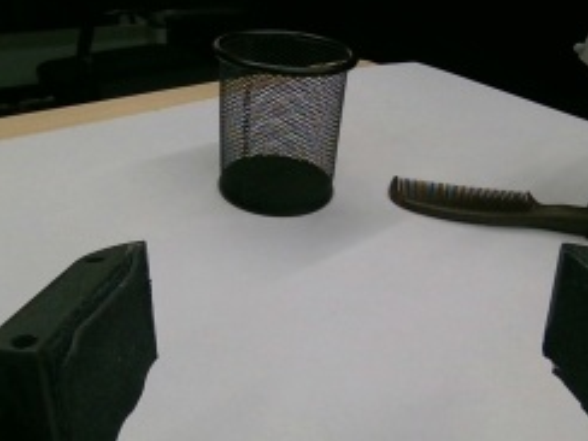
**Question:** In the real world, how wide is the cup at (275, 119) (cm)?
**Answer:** Somewhere near 7.5cm.

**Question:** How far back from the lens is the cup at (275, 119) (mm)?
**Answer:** It's roughly 313mm from the lens.

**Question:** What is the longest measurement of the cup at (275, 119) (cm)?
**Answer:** Around 12.6cm long.

